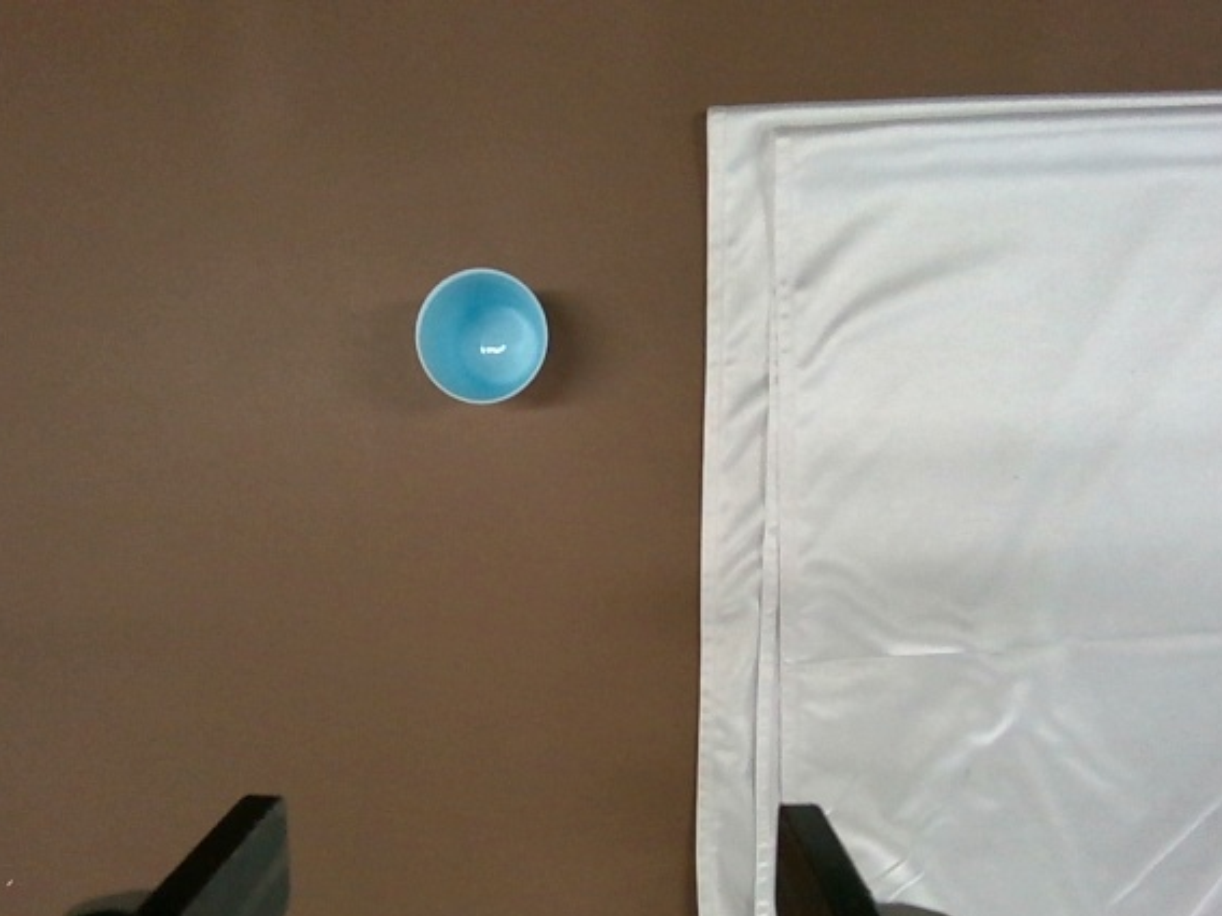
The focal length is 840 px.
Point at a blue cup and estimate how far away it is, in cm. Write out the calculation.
Pixel: (481, 324)
Opposite edges: (481, 270), (481, 404)
Apparent size = 404 − 270 = 134 px
Real size ≈ 8.3 cm
Distance from the camera = focal length × real size / apparent size = 840 × 8.3 / 134 = 52.0 cm
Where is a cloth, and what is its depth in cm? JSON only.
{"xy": [983, 598], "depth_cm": 58.1}
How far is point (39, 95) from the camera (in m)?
0.546
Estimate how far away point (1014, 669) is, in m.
0.587
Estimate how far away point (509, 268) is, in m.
0.556
